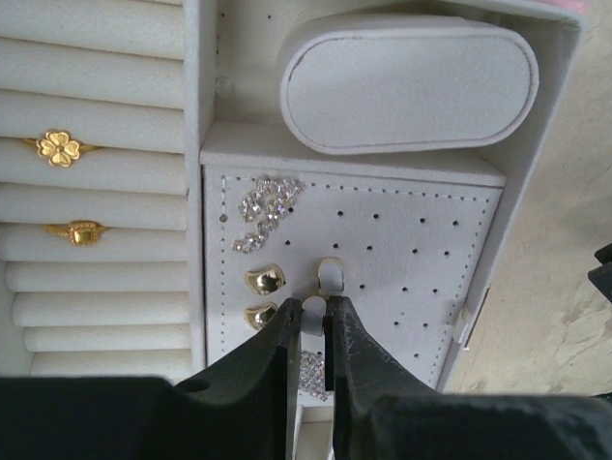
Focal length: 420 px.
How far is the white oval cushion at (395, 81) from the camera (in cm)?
11.4
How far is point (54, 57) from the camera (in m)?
0.107
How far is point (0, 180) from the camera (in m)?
0.120
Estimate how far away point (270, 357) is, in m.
0.090
